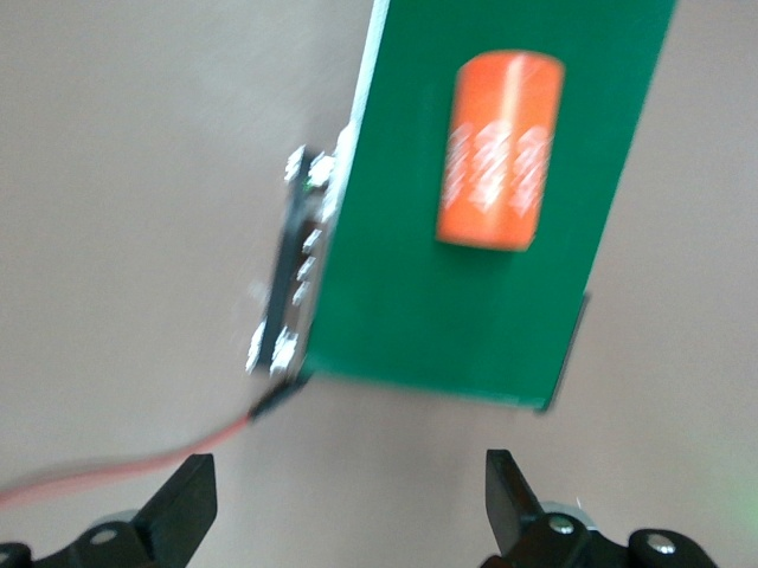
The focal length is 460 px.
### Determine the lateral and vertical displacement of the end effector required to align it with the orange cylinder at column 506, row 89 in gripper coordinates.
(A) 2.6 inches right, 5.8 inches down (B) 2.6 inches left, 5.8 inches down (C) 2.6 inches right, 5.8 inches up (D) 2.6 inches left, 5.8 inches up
C

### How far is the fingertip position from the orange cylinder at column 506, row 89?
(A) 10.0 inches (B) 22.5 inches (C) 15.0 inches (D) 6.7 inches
D

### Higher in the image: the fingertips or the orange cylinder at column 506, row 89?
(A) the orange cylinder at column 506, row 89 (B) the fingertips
A

